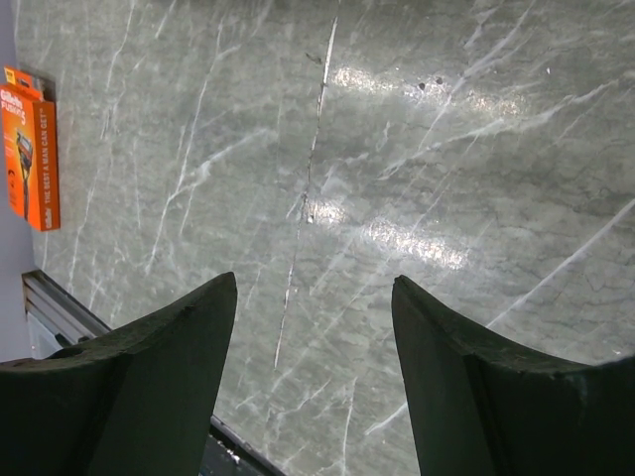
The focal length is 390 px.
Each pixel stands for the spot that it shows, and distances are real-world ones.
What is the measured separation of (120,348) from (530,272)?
0.210m

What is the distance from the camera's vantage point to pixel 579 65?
0.615 feet

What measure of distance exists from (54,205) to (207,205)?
12.34 inches

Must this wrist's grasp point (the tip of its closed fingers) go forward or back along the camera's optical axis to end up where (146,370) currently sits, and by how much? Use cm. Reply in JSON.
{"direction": "back", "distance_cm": 7.3}

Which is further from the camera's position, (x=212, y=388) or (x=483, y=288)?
(x=483, y=288)

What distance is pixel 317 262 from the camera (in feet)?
0.988

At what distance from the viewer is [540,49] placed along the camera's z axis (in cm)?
19.5

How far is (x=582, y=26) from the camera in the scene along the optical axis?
0.184 meters

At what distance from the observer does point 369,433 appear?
12.04 inches

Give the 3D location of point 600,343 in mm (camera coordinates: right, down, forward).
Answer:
(147, 57, 205)

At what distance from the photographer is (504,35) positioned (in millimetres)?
203

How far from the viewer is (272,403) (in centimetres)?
36.4

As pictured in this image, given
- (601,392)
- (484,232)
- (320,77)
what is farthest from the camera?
(320,77)

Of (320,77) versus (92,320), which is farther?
(92,320)

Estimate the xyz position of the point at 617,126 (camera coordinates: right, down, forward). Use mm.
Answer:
(140, -52, 184)

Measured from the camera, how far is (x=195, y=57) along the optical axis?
0.332m

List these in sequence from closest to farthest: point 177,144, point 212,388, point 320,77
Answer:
1. point 212,388
2. point 320,77
3. point 177,144

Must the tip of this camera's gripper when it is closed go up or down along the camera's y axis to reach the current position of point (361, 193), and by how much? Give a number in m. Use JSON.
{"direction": "up", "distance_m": 0.047}

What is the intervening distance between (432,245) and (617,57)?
131mm

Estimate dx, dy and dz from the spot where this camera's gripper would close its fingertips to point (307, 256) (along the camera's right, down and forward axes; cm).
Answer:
(-0.9, -0.2, 15.7)

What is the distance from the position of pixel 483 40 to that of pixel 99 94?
1.317ft

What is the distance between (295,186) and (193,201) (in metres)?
0.124

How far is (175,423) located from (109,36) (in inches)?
17.10

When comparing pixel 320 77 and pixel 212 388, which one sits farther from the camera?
pixel 320 77

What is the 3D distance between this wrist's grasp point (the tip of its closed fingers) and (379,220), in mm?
126

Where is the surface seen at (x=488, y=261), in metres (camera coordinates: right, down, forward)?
(0.097, 0.015, 0.230)

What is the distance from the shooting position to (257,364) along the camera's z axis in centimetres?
36.5
